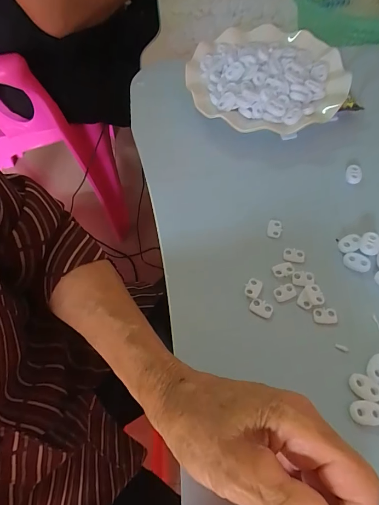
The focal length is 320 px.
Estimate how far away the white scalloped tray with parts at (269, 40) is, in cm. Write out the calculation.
Opposite edges: (185, 73), (351, 84)
Actual size ~ 19.0 cm
Size in the image = sqrt((351 - 185)**2 + (84 - 73)**2) = 166 px
Distance from the camera = focal length * actual size / size in the image = 320 * 19.0 / 166 = 36.6 cm
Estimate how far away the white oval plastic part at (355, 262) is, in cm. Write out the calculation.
Opposite edges: (343, 257), (370, 267)
Actual size ~ 2.5 cm
Size in the image = sqrt((370 - 343)**2 + (267 - 257)**2) = 29 px
Distance from the camera = focal length * actual size / size in the image = 320 * 2.5 / 29 = 27.6 cm
